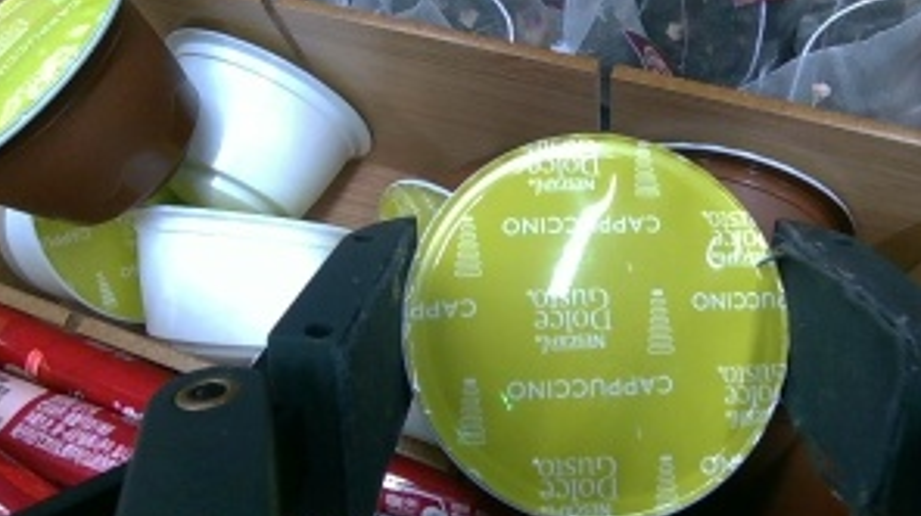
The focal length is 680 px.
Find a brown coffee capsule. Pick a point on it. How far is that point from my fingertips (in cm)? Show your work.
Where the fingertips would meet: pixel (596, 281), depth ≈ 11.4 cm
Brown coffee capsule: pixel (595, 331), depth ≈ 7.9 cm
Ahead = object depth − fingertip depth = 7.9 − 11.4 = -3.5 cm
Right of the fingertips ≈ -0.3 cm
Down from the fingertips ≈ 0.4 cm
Straight-line distance = √(ahead² + right² + down²) = √((-3.5)² + (-0.3)² + 0.4²) = 3.5 cm
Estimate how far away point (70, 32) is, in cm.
11.1
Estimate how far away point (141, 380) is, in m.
0.114
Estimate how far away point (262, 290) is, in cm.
13.4
